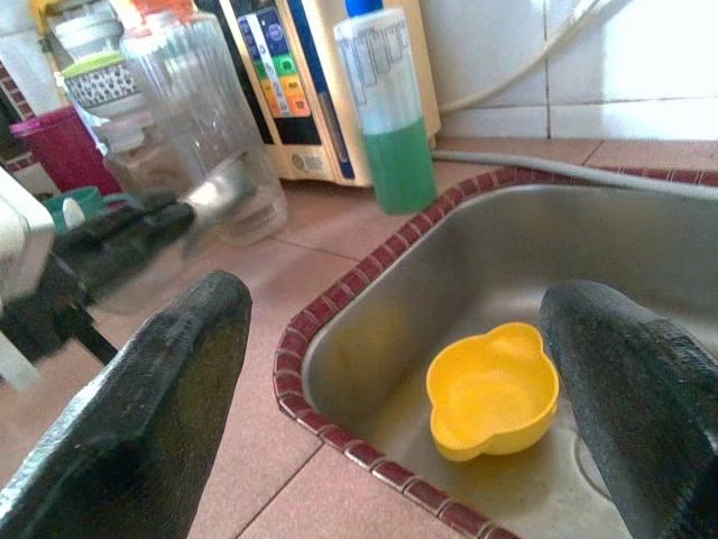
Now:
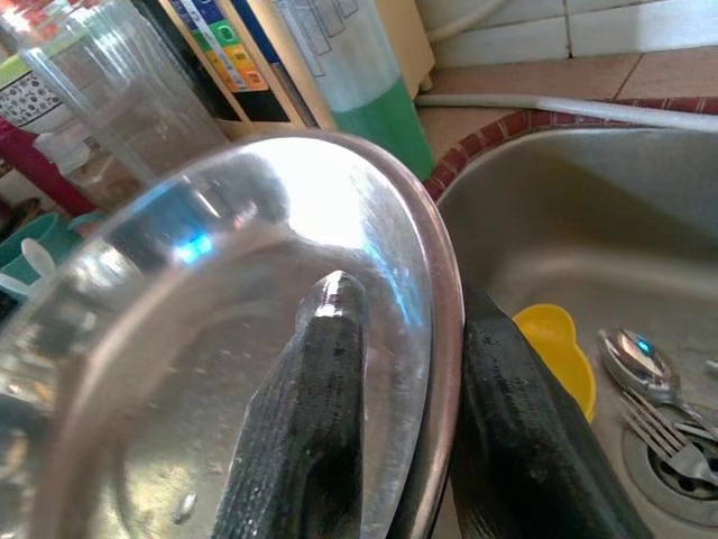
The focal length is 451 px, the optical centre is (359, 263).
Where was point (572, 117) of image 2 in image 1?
[549, 175]
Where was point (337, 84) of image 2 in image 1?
[374, 111]
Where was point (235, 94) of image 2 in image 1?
[275, 119]
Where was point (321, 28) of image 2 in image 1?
[372, 65]
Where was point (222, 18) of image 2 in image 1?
[287, 52]
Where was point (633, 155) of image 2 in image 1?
[594, 207]
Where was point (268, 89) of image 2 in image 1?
[310, 115]
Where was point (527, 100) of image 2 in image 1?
[515, 159]
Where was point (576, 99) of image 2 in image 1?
[553, 161]
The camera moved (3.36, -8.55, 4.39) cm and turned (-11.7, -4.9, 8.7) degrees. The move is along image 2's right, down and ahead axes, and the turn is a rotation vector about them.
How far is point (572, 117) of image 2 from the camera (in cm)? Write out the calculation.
Same point in image 1: (549, 175)
Lens distortion: small
Corrected for the turn = (549, 175) rotated by (11.7, 4.9, -8.7) degrees = (587, 33)
Shift in y = 33 - 117 = -84 px
Pixels from centre = 33 - 263 = -230 px
Depth = (focal length * move down - pixels from centre * move ahead) / shift = (451 * (-8.55) - (-230) * 4.39) / (-84) = (-3856.05 - (-1009.7)) / (-84) = -2846.35 / (-84) = 33.9 cm
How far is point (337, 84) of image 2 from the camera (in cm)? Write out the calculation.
Same point in image 1: (374, 111)
Lens distortion: small
Corrected for the turn = (374, 111) rotated by (11.7, 4.9, -8.7) degrees = (383, -5)
Shift in y = -5 - 84 = -89 px
Pixels from centre = -5 - 263 = -268 px
Depth = (focal length * move down - pixels from centre * move ahead) / shift = (451 * (-8.55) - (-268) * 4.39) / (-89) = (-3856.05 - (-1176.52)) / (-89) = -2679.53 / (-89) = 30.1 cm
